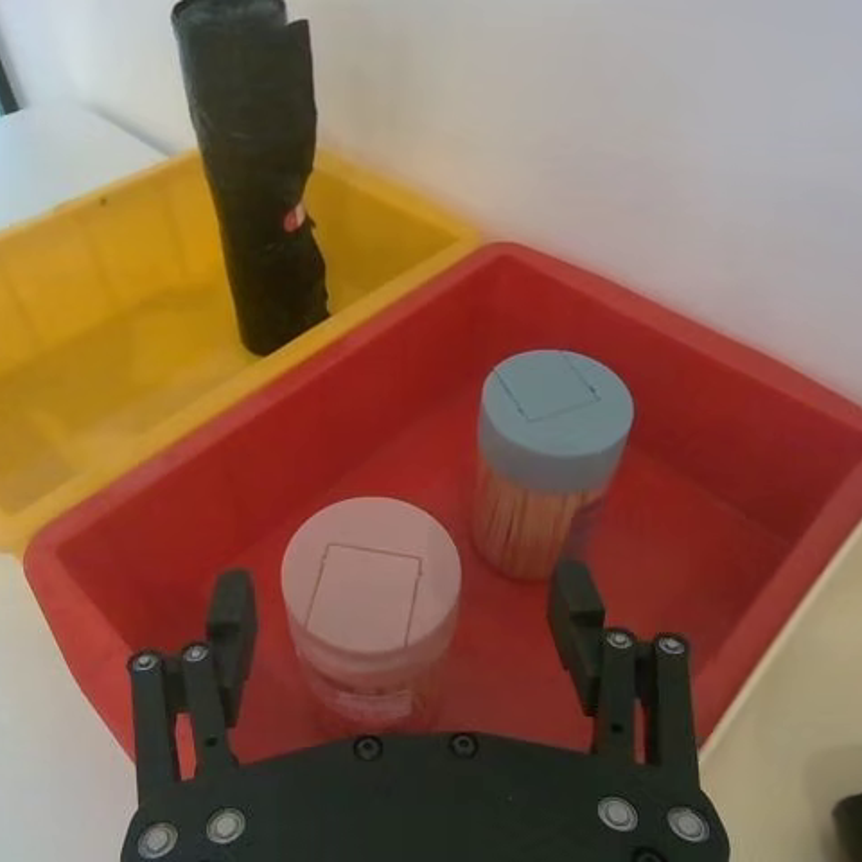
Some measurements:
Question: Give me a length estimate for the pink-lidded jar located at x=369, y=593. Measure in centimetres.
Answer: close to 6.7cm

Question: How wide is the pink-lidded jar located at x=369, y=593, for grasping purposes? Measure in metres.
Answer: 0.046m wide.

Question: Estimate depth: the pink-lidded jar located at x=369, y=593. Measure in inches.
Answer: 7.4in.

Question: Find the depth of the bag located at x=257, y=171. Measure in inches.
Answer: Around 11.6in.

